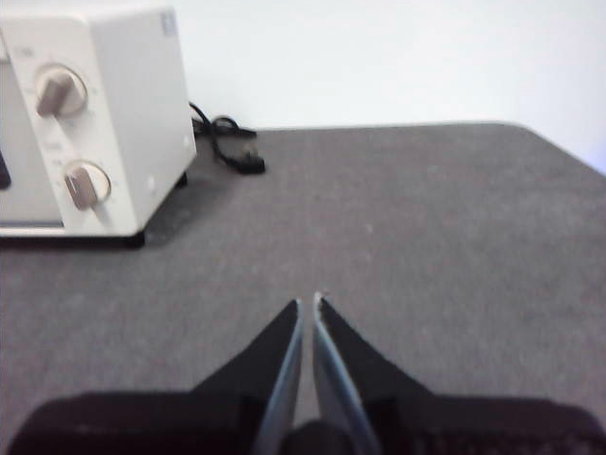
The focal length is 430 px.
(1) camera to point (484, 60) distance pls
Solution: 70.1 cm
(2) Can you see whether point (73, 32) or point (564, 96) is farther from the camera?
Solution: point (564, 96)
(3) Which lies at the greater depth: point (566, 222) or point (497, 303)?
Solution: point (566, 222)
(4) What's the z-distance of point (334, 302) from the camera?
Solution: 34.8 cm
(5) how about point (155, 206), is it farther than 30 cm from the camera
Solution: yes
